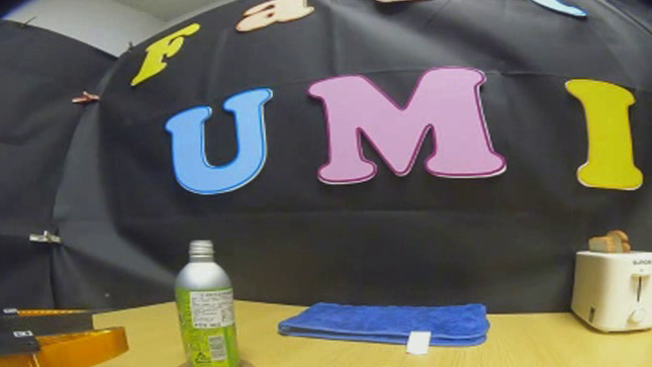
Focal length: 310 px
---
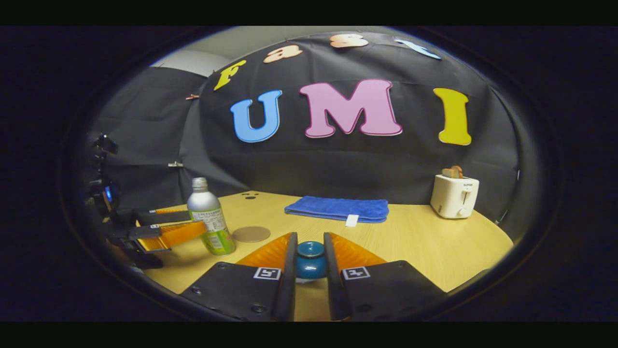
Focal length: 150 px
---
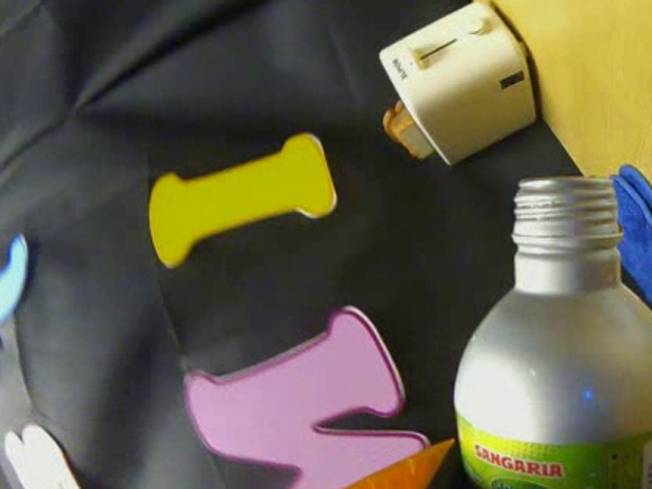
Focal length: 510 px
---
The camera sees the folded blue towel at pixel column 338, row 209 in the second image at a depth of 46.4 cm.
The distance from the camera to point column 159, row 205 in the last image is 89.2 cm.
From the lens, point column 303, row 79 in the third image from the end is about 57.9 cm away.
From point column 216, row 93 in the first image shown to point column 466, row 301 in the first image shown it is 72.1 cm.
